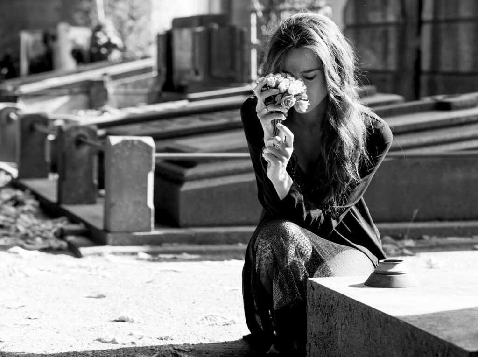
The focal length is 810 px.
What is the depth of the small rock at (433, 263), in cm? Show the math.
Edge pixels: (426, 264), (441, 264)
Real size ≈ 12.2 cm
Size in the image = 441 − 426 = 15 px
Depth = focal length × real size / size in the image = 810 × 12.2 / 15 = 658.8 cm
